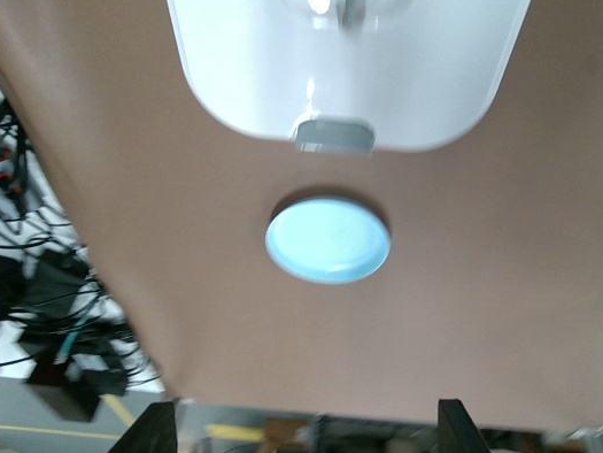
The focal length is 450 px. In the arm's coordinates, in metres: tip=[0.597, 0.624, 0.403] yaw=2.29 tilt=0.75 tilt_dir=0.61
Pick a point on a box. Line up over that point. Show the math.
Box: pixel (345, 50)
Spot straight below the gripper: (351, 71)
Gap right in the picture ≈ -0.005 m
Gap up in the picture ≈ 0.016 m
Picture right, in the arm's axes = (cos(yaw), sin(yaw)) = (cos(2.29), sin(2.29)) = (-0.659, 0.752)
Picture up, in the arm's axes = (-sin(yaw), cos(yaw)) = (-0.752, -0.659)
Move = gap right × picture right + gap up × picture up = -0.005 × (-0.659, 0.752) + 0.016 × (-0.752, -0.659) = (-0.009, -0.014) m
New position = tip + move = (0.597, 0.624) + (-0.009, -0.014) = (0.588, 0.610) m
Length of the move = √((-0.009)² + (-0.014)²) = 0.017 m
Lined up to begin with (within 0.02 m)? 0.017 < 0.02, so yes
